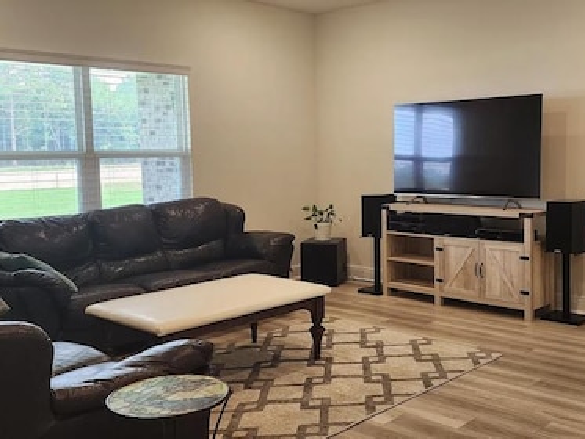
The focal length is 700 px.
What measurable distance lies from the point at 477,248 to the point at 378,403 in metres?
2.25

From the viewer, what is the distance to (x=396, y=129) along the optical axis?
20.5 ft

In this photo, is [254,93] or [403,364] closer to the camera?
[403,364]

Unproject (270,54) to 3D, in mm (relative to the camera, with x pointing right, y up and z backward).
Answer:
(-208, 1607, -6827)

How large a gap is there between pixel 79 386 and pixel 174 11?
14.2 ft

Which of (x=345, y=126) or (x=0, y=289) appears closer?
(x=0, y=289)

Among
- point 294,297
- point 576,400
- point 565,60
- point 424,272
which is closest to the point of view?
point 576,400

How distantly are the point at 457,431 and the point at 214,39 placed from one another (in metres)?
4.36

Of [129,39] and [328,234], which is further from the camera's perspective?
[328,234]

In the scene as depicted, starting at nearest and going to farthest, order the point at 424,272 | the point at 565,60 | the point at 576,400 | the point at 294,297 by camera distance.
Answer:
the point at 576,400 → the point at 294,297 → the point at 565,60 → the point at 424,272

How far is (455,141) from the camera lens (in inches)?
226

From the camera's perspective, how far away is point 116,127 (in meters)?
5.83

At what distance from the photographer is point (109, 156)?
5790 mm

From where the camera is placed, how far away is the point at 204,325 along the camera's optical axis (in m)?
3.73

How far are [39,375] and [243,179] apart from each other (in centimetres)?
450

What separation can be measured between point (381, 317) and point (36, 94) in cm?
309

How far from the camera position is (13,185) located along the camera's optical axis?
5300 mm

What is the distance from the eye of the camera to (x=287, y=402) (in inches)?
145

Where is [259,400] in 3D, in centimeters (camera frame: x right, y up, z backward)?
(-17, -96, -371)

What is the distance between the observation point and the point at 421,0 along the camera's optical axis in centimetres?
622

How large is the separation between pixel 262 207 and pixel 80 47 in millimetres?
2253

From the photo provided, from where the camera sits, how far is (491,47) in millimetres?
5731

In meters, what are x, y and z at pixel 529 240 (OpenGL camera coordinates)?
(1.77, -0.16, -5.10)
